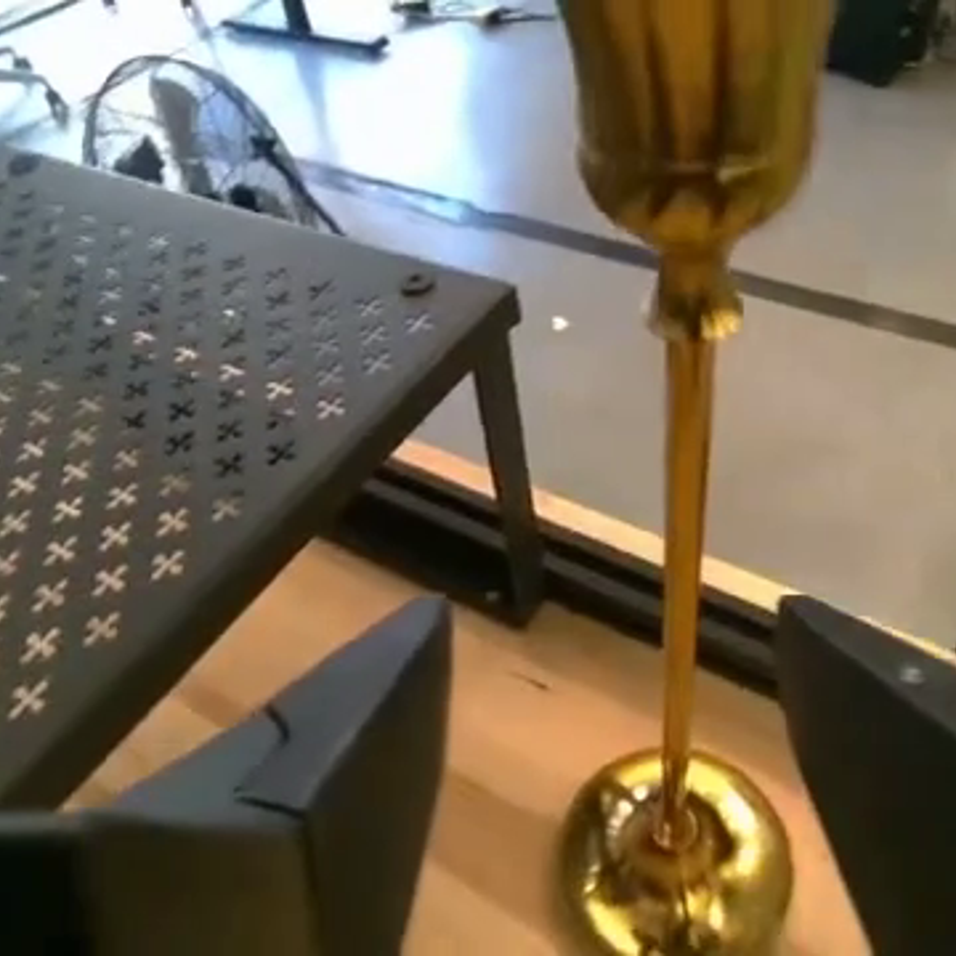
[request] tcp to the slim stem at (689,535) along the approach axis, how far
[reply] 0.6 inches.
